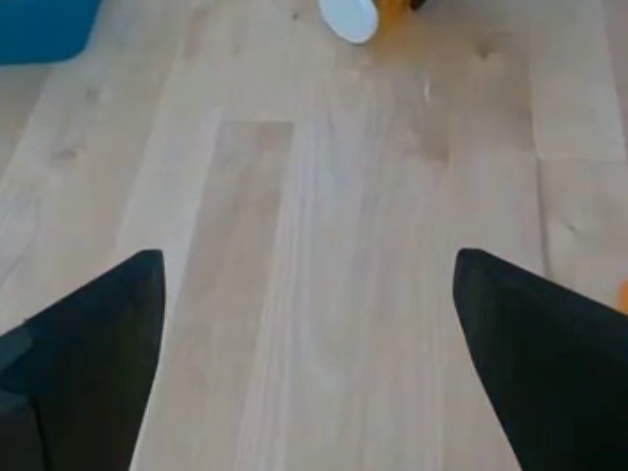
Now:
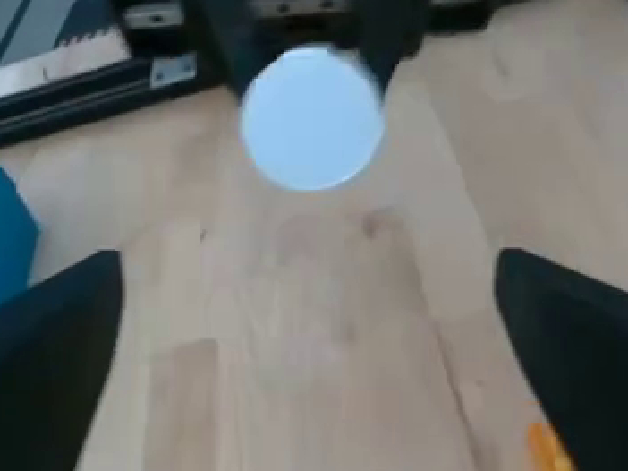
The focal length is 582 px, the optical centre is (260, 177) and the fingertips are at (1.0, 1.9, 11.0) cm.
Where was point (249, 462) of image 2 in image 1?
[308, 246]
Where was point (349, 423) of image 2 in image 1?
[422, 233]
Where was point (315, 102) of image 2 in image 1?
out of view
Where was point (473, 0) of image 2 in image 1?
out of view
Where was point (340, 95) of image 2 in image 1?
out of view
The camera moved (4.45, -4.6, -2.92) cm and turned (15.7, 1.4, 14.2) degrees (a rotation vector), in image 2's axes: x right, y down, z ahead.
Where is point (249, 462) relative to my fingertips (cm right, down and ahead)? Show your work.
Same point in image 1: (308, 246)
Lens distortion: small
Without the rotation = (308, 246) rotated by (-15.7, -1.4, -14.2) degrees = (334, 402)
Disparity in x = 334 − 249 = 85 px
Pixels from centre = 334 − 260 = 74 px
Depth = (focal length × move right − pixels from centre × move ahead) ÷ disparity = (582 × 4.45 − 74 × (-2.92)) ÷ 85 = (2589.9 − (-216.08)) ÷ 85 = 2805.98 ÷ 85 = 33.0 cm
Right of the camera ≈ -0.6 cm
Down from the camera ≈ 16.4 cm
From the fingertips = (right, down, depth) − fingertips = (-0.6, 16.4, 33.0) − (1.0, 1.9, 11.0) = (-1.6, 14.5, 22.0) cm
Would closing now pinch that exact spot? no
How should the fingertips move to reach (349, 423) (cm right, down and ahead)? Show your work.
Same point in image 1: (422, 233)
Lens distortion: small
Without the rotation = (422, 233) rotated by (-15.7, -1.4, -14.2) degrees = (445, 357)
Disparity in x = 445 − 349 = 96 px
Pixels from centre = 445 − 260 = 185 px
Depth = (focal length × move right − pixels from centre × move ahead) ÷ disparity = (582 × 4.45 − 185 × (-2.92)) ÷ 96 = (2589.9 − (-540.2)) ÷ 96 = 3130.1 ÷ 96 = 32.6 cm
Right of the camera = (x − centre x) × depth ÷ focal length = (349 − 260) × 32.6 ÷ 582 = 5.0 cm
Down from the camera = (y − centre y) × depth ÷ focal length = (423 − 177) × 32.6 ÷ 582 = 13.8 cm
From the fingertips = (right, down, depth) − fingertips = (5.0, 13.8, 32.6) − (1.0, 1.9, 11.0) = (4.0, 11.9, 21.6) cm
Would closing now pinch that exact spot? no
